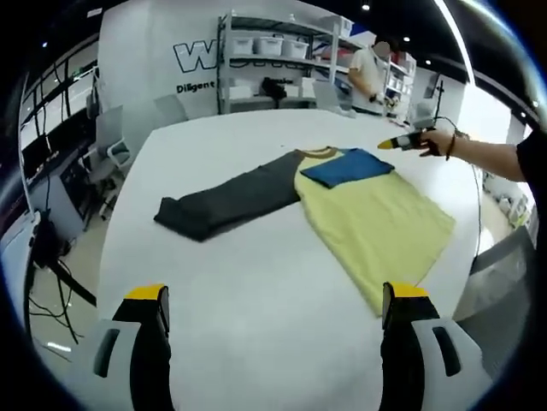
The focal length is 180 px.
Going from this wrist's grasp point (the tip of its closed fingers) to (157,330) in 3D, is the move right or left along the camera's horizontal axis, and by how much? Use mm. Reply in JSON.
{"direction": "left", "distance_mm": 52}

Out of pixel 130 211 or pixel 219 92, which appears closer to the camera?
pixel 130 211

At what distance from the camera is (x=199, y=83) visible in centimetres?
188.5

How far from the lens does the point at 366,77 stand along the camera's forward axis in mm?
1177

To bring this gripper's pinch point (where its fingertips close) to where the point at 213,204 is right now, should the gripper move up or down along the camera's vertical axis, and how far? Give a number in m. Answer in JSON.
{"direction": "up", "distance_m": 0.052}

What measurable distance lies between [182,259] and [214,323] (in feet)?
0.34

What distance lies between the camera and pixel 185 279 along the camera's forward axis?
198 mm

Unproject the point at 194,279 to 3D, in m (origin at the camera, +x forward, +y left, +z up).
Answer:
(0.201, 0.106, -0.094)

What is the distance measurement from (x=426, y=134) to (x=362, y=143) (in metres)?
0.33

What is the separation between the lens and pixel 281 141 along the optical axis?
564 mm

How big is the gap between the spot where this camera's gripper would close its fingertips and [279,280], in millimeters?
96

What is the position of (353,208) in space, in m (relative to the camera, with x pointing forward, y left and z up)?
(0.318, -0.142, -0.006)

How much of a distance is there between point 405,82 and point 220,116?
15.280 feet

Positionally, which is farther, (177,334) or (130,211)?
(130,211)

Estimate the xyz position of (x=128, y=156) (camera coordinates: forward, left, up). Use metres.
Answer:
(1.309, 1.485, 0.489)

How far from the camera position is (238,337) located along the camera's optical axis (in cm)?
15.1

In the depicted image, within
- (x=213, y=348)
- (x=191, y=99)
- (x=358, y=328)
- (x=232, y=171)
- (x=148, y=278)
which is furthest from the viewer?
(x=191, y=99)

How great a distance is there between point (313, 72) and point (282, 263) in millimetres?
3280

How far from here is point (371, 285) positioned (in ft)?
0.66

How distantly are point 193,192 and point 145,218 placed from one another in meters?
0.11

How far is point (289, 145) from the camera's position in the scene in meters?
0.54

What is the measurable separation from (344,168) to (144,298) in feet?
1.50

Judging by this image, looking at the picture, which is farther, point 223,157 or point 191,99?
point 191,99

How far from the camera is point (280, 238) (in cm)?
26.2

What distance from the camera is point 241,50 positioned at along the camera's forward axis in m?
1.44

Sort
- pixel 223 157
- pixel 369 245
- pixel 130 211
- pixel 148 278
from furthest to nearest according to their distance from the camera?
pixel 223 157, pixel 130 211, pixel 369 245, pixel 148 278

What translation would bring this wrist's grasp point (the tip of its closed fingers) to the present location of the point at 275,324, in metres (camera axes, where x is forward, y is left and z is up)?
(0.043, -0.001, -0.078)
